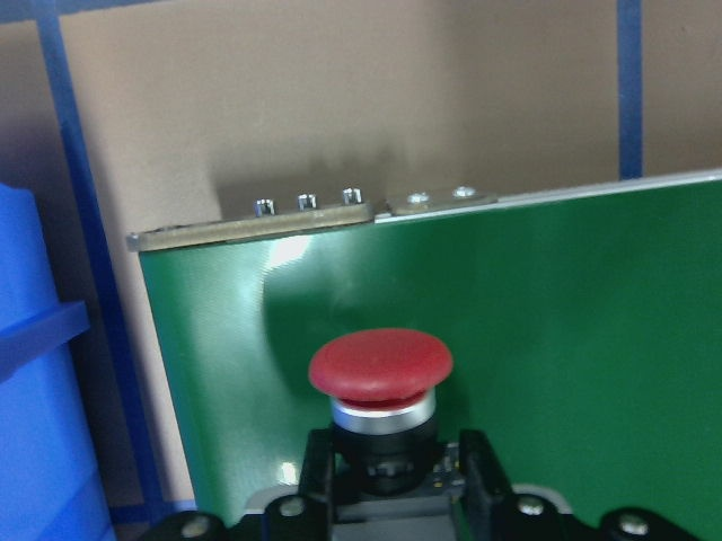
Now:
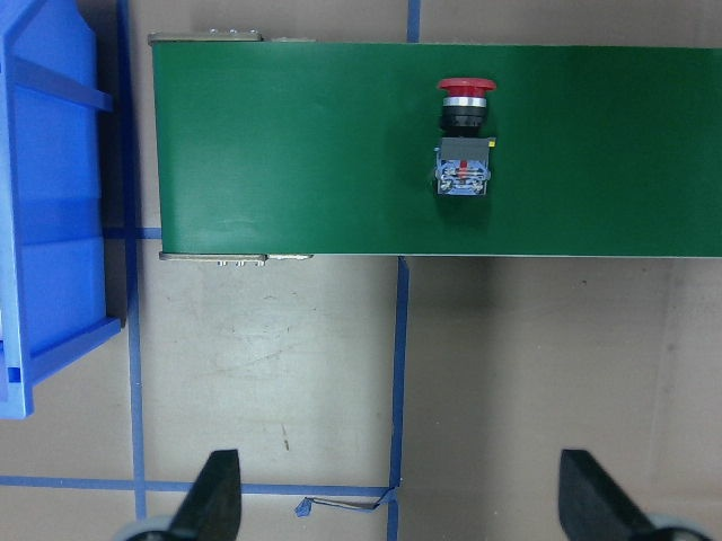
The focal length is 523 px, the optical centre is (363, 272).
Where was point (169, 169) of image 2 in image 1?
[215, 492]
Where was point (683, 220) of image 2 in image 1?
out of view
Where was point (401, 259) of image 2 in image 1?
hidden
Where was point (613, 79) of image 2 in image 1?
out of view
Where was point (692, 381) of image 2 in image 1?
out of view
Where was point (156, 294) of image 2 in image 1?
out of view
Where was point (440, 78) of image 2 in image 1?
out of view
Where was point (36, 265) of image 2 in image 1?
out of view
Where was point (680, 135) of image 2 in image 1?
out of view
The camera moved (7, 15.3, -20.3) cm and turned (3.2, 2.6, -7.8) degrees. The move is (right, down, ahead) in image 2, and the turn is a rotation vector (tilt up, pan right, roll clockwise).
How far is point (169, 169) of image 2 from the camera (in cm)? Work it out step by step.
In image 1: (215, 492)
Lens distortion: small
With the camera's turn undone = (215, 492) rotated by (-3.2, -2.6, 7.8) degrees = (153, 506)
Shift in y = 506 - 169 = 337 px
Pixels from centre = 506 - 272 = 234 px
Depth = (focal length · move down - pixels from centre · move ahead) / shift = (523 · 15.3 - 234 · (-20.3)) / 337 = (8001.9 - (-4750.2)) / 337 = 12752.1 / 337 = 37.8 cm
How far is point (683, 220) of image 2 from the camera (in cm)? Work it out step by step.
In image 1: out of view, so can't triangulate
Depth ≈ 38.7 cm
